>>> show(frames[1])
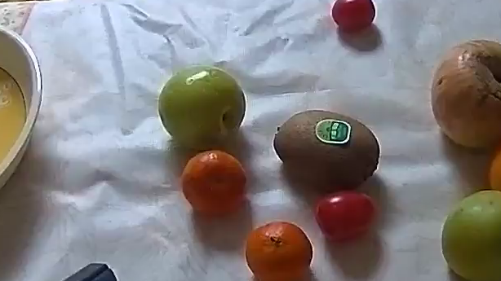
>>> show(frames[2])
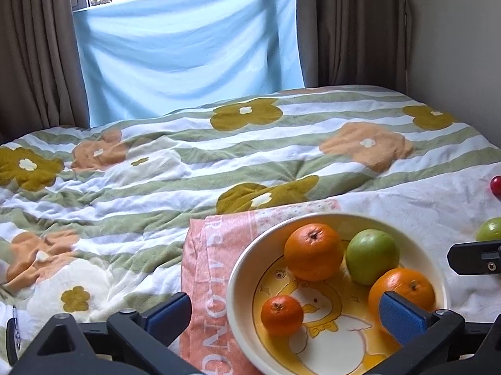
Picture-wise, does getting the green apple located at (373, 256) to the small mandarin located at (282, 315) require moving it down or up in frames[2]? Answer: down
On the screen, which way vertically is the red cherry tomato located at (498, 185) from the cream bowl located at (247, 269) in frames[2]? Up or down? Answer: up
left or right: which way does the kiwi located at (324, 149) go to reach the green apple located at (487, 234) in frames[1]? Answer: right
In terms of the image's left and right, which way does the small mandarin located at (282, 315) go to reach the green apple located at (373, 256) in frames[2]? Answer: right
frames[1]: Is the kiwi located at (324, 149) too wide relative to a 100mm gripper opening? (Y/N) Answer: N
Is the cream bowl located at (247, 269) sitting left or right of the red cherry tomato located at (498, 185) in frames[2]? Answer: left
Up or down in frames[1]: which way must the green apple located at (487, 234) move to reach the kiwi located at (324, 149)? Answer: up
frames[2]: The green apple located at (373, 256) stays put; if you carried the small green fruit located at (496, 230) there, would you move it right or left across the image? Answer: left
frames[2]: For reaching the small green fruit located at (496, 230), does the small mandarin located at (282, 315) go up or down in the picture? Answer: up
